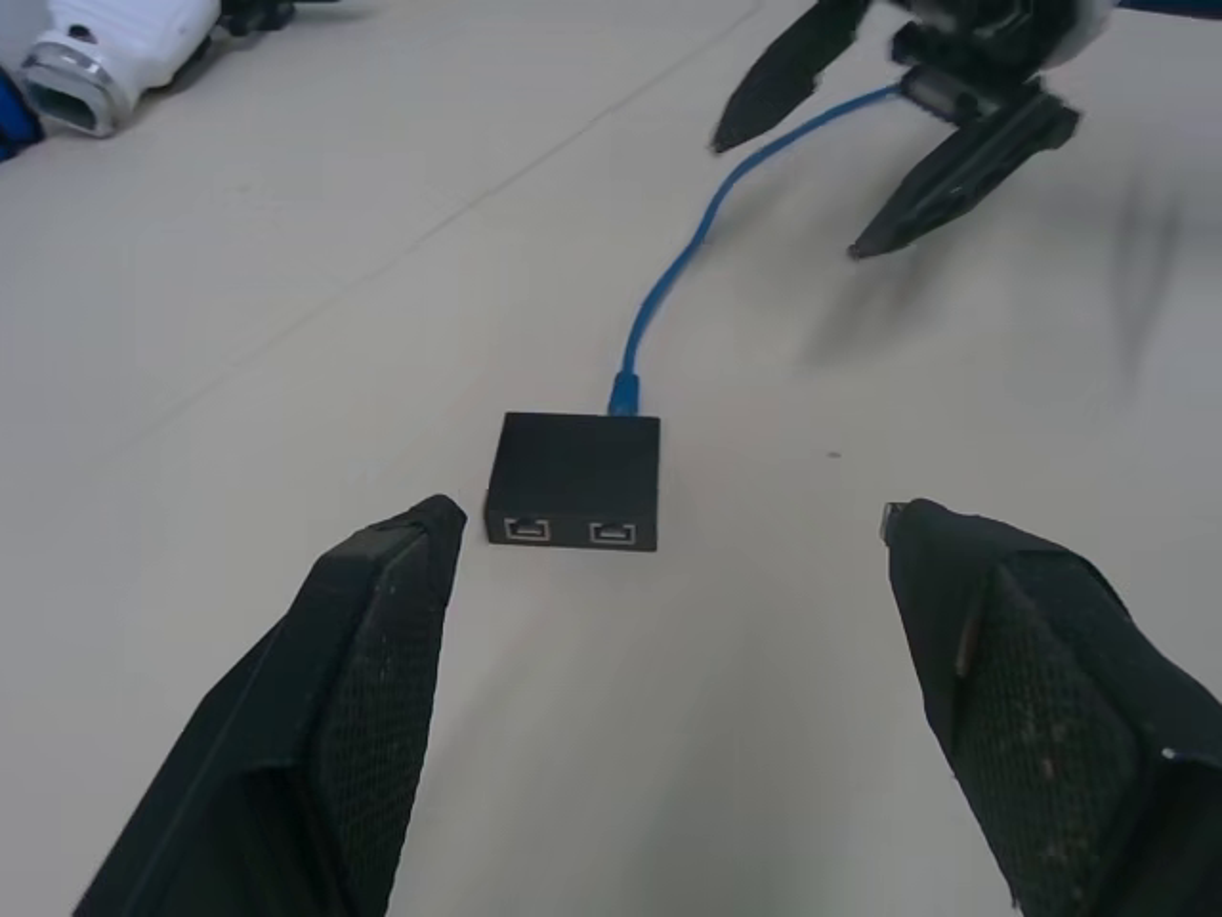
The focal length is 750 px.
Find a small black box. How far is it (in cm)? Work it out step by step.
Position in the image: (575, 476)
Opposite edges: (490, 478), (658, 485)
Size in the image = sqrt((658 - 490)**2 + (485 - 478)**2) = 168 px
Actual size ~ 5.4 cm
Distance = focal length * actual size / size in the image = 750 * 5.4 / 168 = 24.1 cm
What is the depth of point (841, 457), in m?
0.254
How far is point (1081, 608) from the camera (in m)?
0.067
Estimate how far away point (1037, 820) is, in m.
0.066
